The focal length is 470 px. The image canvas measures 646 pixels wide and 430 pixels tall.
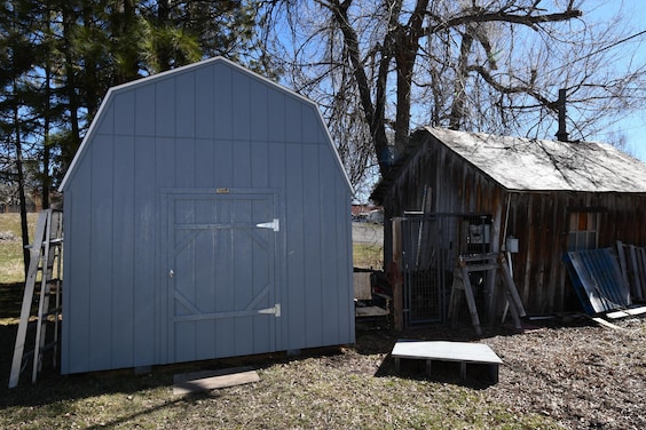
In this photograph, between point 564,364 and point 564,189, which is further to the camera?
point 564,189

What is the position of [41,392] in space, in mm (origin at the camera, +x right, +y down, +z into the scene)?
(-2822, 1789, 4820)

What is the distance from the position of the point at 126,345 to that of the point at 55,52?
574 centimetres

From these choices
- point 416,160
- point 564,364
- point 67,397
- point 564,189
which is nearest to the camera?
point 67,397

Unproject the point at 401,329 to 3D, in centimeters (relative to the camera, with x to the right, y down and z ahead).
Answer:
(121, 178, 722)

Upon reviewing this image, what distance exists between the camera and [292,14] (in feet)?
37.5

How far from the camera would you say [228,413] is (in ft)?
14.1

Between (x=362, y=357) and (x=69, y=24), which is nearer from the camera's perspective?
(x=362, y=357)

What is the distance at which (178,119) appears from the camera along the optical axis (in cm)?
548

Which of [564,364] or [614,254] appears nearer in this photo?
[564,364]

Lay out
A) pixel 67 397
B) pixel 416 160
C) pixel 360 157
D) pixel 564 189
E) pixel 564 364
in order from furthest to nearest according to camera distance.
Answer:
pixel 360 157
pixel 416 160
pixel 564 189
pixel 564 364
pixel 67 397

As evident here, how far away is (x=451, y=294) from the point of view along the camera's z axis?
24.7ft

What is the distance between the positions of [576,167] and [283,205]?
635 cm

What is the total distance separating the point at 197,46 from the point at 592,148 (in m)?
8.94

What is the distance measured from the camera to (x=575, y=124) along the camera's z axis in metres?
10.7

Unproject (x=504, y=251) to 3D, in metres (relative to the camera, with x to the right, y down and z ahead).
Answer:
(2.99, 0.59, 7.63)

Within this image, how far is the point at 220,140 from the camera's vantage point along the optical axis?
562 cm

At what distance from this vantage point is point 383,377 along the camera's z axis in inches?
205

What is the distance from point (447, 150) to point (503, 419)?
217 inches

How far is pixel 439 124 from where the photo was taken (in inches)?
437

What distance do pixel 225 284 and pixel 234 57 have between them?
6657mm

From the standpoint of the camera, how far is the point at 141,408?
14.5 ft

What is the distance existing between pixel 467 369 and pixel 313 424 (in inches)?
88.7
